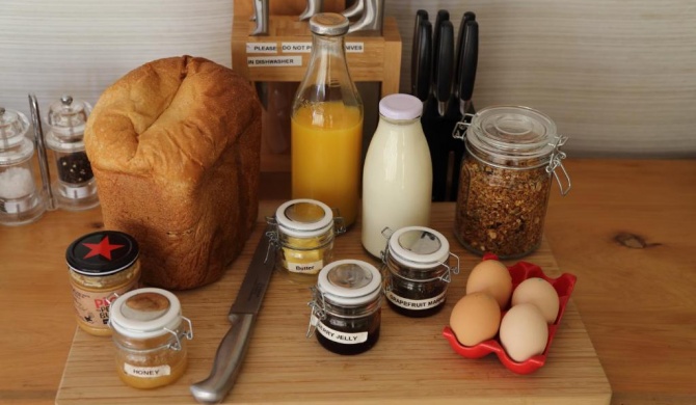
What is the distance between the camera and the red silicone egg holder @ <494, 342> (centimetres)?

Seen from the camera, the red silicone egg holder @ <494, 342> lies at a depth of 112.8 cm.

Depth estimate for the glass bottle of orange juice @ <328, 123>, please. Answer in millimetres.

The estimated depth of the glass bottle of orange juice @ <328, 123> from the camera is 1257 mm.

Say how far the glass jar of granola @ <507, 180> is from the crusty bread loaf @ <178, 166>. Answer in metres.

Measured point to point, the glass jar of granola @ <507, 180> and the crusty bread loaf @ <178, 166> are 0.323 m apart.

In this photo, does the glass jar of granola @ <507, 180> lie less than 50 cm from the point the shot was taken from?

no

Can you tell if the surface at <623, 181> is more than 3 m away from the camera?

no

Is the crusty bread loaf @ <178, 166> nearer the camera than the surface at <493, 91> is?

yes

